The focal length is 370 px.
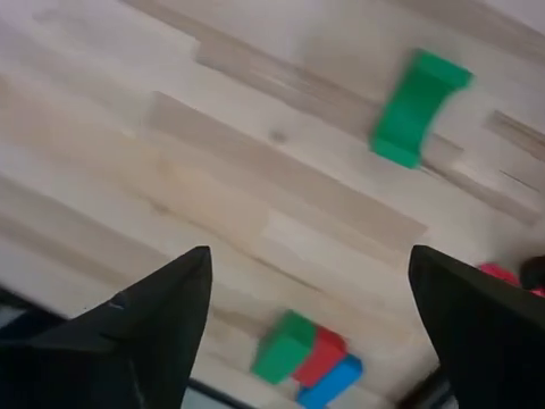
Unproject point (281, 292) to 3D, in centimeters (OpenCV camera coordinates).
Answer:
(0.8, 7.5, 31.6)

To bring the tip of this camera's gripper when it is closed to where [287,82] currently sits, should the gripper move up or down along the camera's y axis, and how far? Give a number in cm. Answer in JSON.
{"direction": "up", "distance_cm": 9.6}

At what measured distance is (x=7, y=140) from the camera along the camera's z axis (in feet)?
1.01

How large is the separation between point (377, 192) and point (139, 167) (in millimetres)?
182

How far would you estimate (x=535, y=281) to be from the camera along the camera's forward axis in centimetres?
24.2

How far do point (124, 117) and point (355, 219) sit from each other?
0.19 metres

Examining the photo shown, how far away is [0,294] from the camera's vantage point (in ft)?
1.26

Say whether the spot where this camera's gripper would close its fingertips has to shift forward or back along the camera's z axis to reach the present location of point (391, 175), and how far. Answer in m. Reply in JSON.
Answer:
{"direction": "forward", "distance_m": 0.139}

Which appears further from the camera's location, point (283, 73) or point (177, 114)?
point (177, 114)

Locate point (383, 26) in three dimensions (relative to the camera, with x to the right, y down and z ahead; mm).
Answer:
(64, -103, 209)

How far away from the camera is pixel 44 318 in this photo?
0.40 m

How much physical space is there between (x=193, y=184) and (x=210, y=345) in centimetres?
17.5

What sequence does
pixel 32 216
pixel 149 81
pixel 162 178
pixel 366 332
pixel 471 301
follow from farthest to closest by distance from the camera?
pixel 32 216 > pixel 366 332 > pixel 162 178 > pixel 149 81 > pixel 471 301

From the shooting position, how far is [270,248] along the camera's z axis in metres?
0.30

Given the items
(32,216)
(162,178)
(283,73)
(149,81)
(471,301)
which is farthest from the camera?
(32,216)

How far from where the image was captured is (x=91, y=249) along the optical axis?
1.128 feet

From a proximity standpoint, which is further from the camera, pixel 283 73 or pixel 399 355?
pixel 399 355

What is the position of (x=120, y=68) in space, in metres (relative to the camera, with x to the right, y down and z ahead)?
(-0.105, -0.094, 0.258)

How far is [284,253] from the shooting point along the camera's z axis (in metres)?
0.30

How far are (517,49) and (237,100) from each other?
0.17 metres

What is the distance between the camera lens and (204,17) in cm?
23.0

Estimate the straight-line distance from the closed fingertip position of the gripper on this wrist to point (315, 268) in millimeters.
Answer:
193

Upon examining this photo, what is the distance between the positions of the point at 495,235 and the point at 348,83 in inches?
5.77

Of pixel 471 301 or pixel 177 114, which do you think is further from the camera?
pixel 177 114

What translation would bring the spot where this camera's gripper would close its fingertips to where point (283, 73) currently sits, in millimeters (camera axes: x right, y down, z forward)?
(-7, -101, 125)

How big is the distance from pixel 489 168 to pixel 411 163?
60mm

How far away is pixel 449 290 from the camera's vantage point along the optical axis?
86mm
